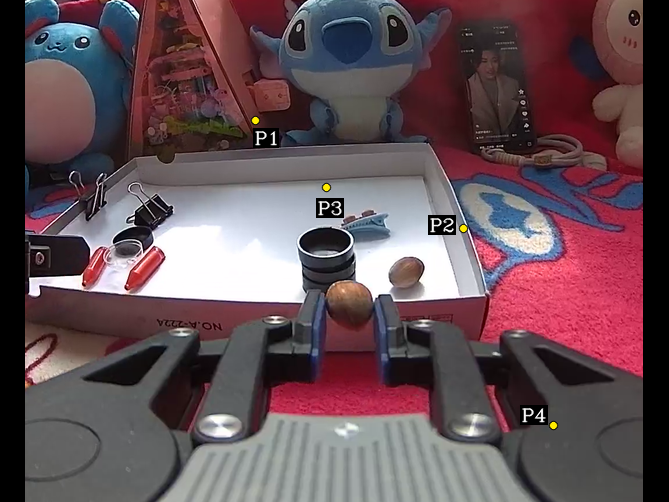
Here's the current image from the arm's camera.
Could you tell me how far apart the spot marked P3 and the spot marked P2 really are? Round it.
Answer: 16 centimetres
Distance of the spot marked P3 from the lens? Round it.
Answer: 39 centimetres
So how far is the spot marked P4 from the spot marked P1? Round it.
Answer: 44 centimetres
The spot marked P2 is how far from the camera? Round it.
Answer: 26 centimetres
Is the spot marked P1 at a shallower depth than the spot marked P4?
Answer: no
